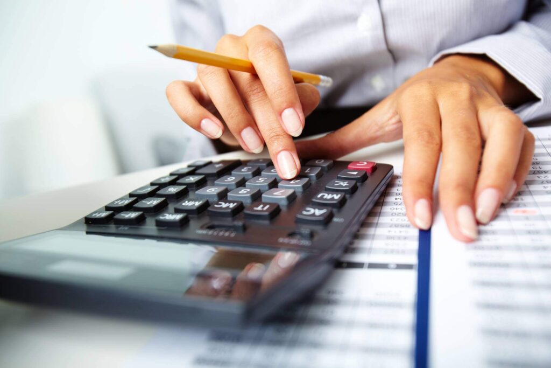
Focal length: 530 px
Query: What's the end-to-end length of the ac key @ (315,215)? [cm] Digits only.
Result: 1.5
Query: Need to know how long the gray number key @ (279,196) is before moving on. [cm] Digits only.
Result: 1.6
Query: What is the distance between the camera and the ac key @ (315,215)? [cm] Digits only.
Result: 22.8
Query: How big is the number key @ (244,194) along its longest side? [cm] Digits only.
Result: 1.6
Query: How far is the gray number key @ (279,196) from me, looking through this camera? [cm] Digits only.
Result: 25.5
